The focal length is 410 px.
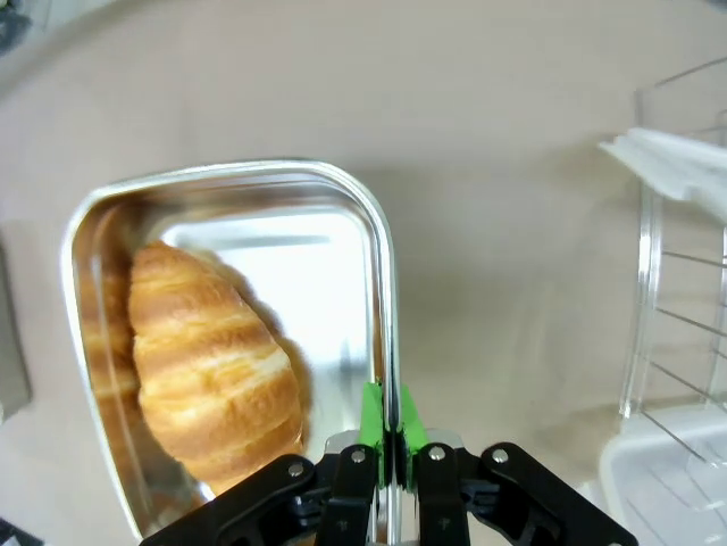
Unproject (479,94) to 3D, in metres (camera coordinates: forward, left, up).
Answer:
(0.229, -0.071, 0.116)

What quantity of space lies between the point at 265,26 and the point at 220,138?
3.25 inches

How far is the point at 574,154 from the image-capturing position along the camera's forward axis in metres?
0.229

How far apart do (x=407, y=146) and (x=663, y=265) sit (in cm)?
19.6

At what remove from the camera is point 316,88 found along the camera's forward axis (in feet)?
0.779

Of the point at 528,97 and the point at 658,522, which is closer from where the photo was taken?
the point at 528,97

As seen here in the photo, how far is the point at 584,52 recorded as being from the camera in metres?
0.217

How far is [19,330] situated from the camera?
0.293 m

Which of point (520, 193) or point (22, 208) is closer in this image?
point (520, 193)

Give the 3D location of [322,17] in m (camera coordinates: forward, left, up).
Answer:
(0.229, 0.028, 0.173)

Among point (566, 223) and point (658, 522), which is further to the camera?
point (658, 522)

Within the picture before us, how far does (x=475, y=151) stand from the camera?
236mm

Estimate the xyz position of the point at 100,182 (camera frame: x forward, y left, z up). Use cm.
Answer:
(26.0, 19.9, 7.6)

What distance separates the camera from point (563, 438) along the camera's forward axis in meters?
0.260

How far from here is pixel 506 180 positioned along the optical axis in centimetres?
23.7

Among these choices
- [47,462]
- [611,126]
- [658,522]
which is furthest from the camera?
[47,462]

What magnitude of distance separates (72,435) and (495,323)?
387 millimetres

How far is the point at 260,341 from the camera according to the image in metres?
0.151

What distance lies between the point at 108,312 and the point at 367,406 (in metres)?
0.109

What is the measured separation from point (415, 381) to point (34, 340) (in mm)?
341

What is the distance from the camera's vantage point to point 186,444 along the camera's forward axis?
0.136m

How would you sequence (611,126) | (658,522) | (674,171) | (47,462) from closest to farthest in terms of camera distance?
(674,171) → (611,126) → (658,522) → (47,462)

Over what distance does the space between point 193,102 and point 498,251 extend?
224 mm
